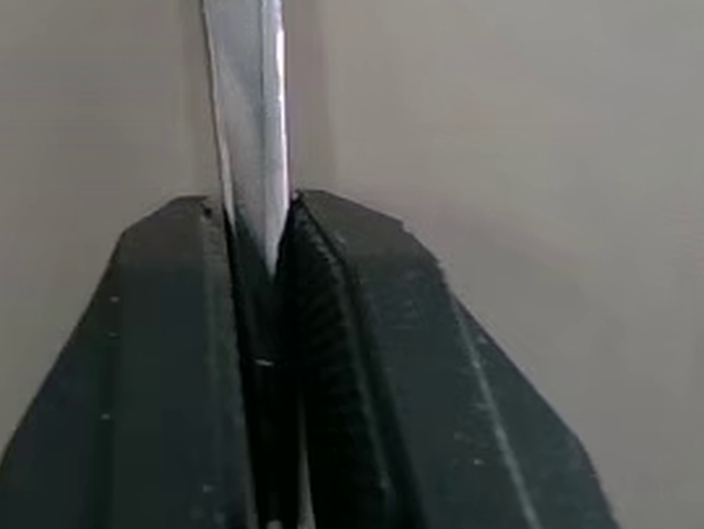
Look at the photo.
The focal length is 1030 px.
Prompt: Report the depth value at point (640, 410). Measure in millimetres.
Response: Point (640, 410) sits about 96 mm away.

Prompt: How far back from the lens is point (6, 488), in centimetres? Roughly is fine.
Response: About 6 cm from the camera.

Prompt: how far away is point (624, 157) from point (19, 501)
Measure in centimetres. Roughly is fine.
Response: It comes to 7 cm.

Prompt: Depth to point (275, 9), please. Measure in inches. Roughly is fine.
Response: Approximately 4 in.

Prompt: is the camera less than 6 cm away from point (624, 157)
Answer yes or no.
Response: no

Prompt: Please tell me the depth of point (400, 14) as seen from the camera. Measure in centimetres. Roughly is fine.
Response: About 11 cm from the camera.

